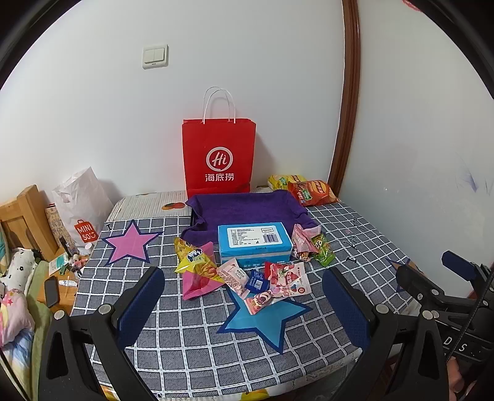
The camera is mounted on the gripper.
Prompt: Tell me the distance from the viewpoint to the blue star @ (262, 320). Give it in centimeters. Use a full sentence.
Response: The blue star @ (262, 320) appears at a camera distance of 29.7 cm.

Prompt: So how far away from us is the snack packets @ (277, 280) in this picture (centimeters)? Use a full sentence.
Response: Along the camera's viewing axis, the snack packets @ (277, 280) is 34.8 cm out.

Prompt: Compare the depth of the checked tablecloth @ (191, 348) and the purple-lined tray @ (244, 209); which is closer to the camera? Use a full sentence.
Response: Between the purple-lined tray @ (244, 209) and the checked tablecloth @ (191, 348), the nearer to the camera turns out to be the checked tablecloth.

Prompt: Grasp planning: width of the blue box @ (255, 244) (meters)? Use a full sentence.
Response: The width of the blue box @ (255, 244) is 0.099 m.

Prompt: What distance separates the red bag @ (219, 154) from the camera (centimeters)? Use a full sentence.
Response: The distance from the camera to the red bag @ (219, 154) is 57.0 cm.

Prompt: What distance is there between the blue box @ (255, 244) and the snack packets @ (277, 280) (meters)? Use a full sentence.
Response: From the blue box @ (255, 244) to the snack packets @ (277, 280) it is 0.091 m.

